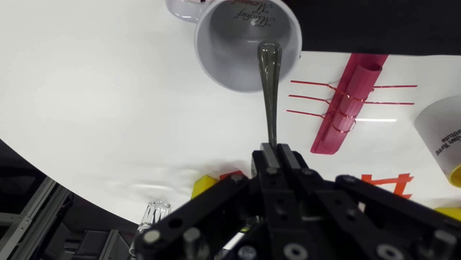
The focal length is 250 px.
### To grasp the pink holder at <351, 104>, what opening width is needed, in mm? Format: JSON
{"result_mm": 40}

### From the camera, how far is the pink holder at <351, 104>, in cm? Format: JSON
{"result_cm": 32.6}

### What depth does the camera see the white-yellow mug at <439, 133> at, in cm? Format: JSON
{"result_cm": 32.5}

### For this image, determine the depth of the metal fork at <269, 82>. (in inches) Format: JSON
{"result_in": 7.1}

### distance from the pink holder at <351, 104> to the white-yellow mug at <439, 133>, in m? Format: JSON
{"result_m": 0.122}

